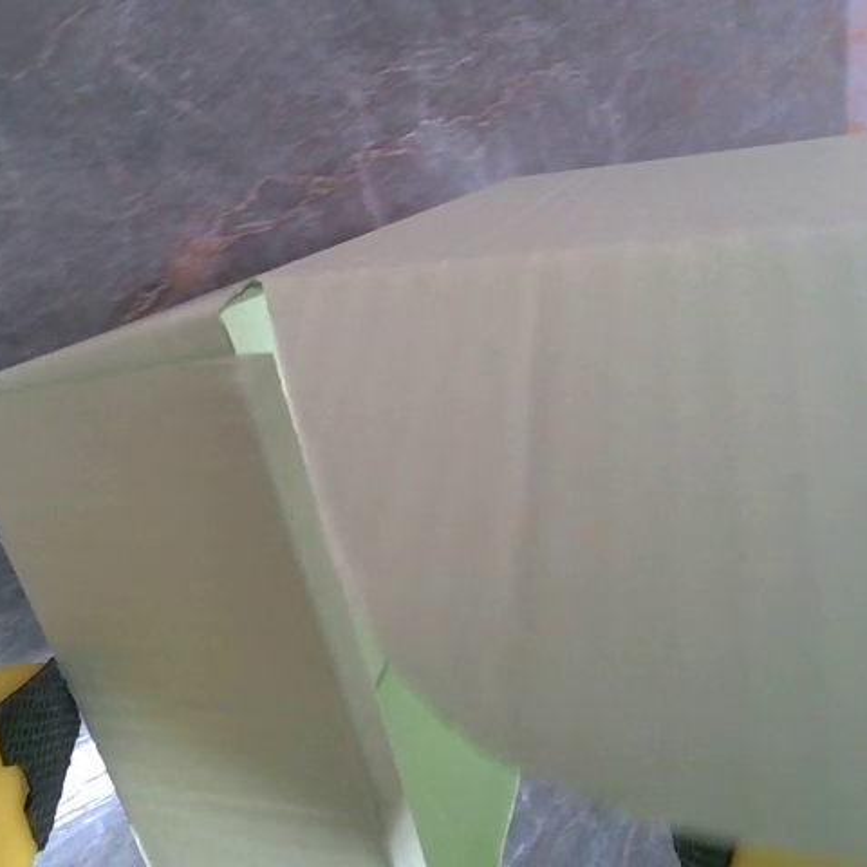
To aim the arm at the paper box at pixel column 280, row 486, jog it 1 cm left and 4 cm up.
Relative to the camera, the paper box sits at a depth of 7 cm.
